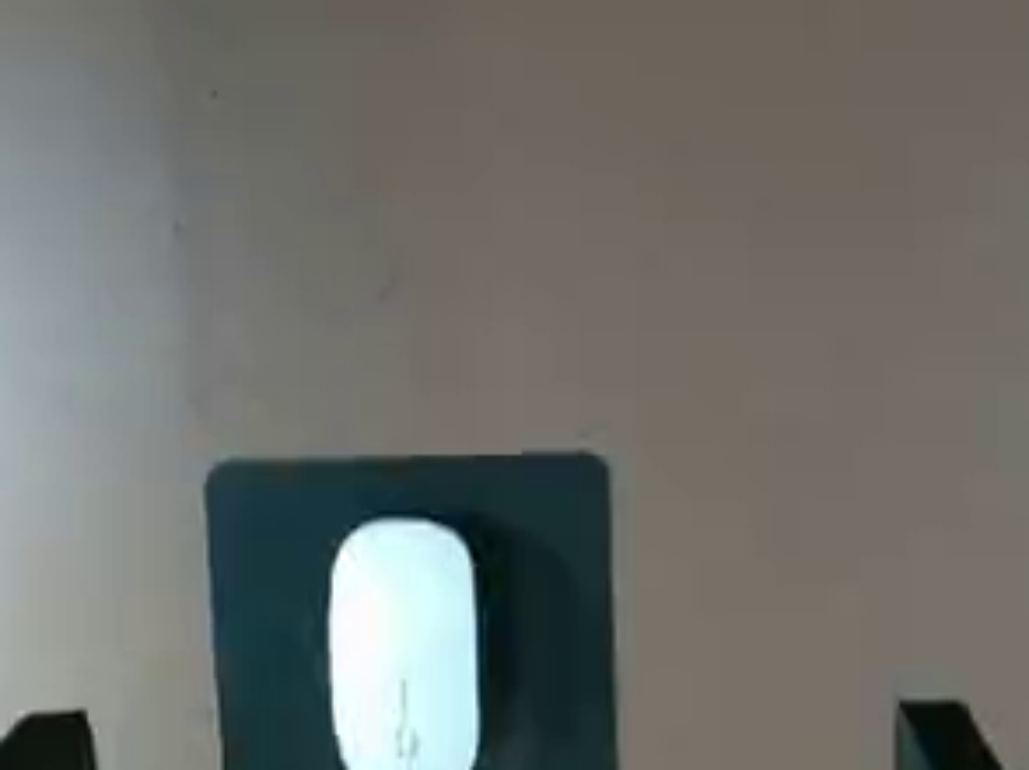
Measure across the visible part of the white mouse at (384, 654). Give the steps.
Real size ≈ 5.7 cm
Edges: (330, 654), (477, 654)
Apparent size = 477 - 330 = 147 px
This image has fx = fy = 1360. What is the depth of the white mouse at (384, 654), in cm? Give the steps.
Distance from the camera = focal length · real size / apparent size = 1360 · 5.7 / 147 = 52.7 cm
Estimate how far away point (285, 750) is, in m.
0.56
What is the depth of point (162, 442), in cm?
54.5
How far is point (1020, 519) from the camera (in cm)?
54.5
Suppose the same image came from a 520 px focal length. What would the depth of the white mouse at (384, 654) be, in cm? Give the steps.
Distance from the camera = focal length · real size / apparent size = 520 · 5.7 / 147 = 20.2 cm
